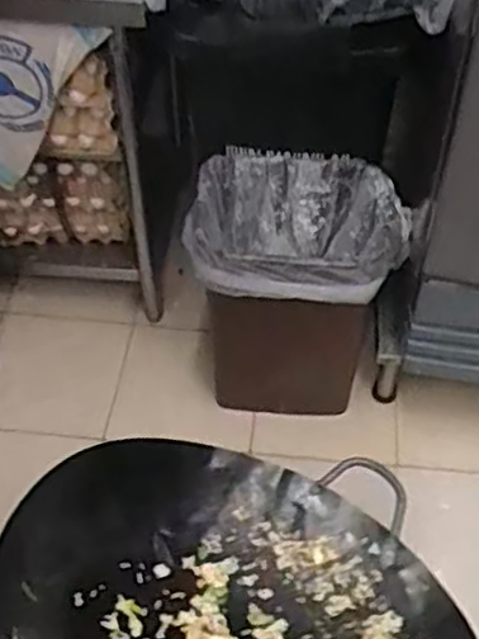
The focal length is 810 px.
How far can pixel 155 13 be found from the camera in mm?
1224

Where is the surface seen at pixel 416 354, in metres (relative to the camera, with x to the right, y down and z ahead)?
(0.335, 0.066, 1.522)

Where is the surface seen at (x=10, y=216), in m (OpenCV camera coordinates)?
(-0.488, -0.223, 1.764)

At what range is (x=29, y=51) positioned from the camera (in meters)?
1.30

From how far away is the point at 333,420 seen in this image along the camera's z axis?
1745mm

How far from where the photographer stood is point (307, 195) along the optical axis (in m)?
1.51

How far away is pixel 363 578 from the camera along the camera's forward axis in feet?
2.87

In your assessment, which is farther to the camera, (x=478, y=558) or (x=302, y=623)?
(x=478, y=558)

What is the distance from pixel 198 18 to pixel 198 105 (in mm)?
205

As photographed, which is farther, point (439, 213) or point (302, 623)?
point (439, 213)

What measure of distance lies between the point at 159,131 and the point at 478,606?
1081 mm

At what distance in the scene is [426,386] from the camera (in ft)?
5.68

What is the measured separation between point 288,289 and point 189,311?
596mm

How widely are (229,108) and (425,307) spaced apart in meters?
0.49

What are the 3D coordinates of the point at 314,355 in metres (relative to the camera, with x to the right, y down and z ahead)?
(0.158, 0.075, 1.694)

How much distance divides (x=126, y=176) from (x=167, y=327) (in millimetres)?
418

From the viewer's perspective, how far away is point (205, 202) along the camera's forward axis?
142.9cm

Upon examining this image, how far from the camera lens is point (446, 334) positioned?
4.691ft

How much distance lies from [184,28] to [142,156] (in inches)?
14.58

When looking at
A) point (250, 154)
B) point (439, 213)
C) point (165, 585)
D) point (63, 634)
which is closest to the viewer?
point (63, 634)

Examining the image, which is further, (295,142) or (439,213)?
(295,142)

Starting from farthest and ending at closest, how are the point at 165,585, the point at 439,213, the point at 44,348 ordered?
the point at 44,348, the point at 439,213, the point at 165,585

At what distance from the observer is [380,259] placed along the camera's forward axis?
1.36 meters
